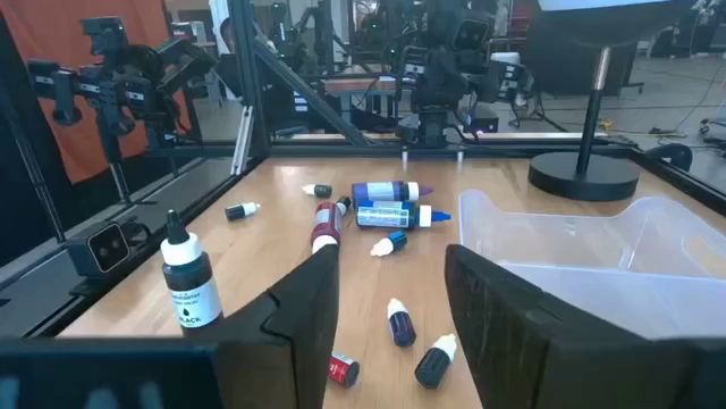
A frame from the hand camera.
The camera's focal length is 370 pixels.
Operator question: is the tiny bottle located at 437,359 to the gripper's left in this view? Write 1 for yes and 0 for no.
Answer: 0
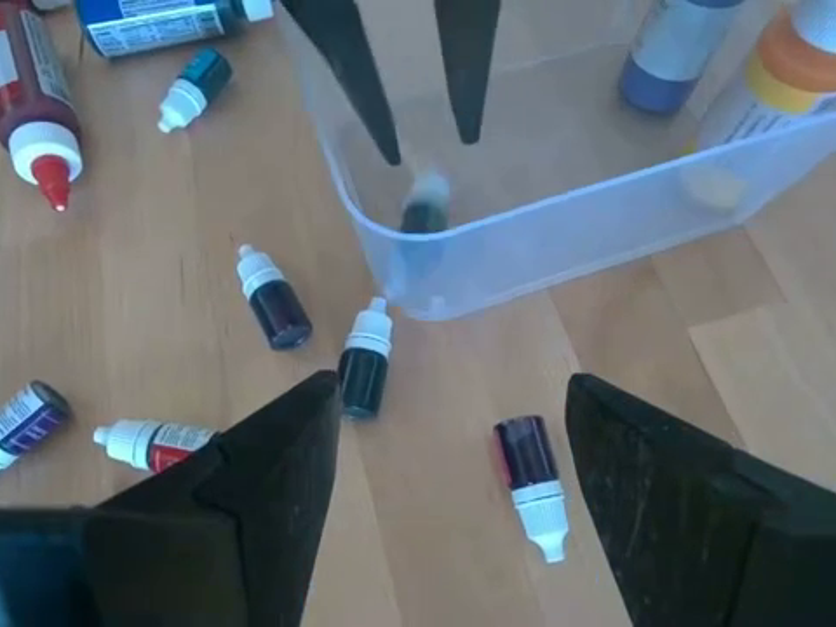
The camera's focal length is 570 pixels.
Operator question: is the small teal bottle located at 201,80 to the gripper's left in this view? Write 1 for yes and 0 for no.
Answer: 1
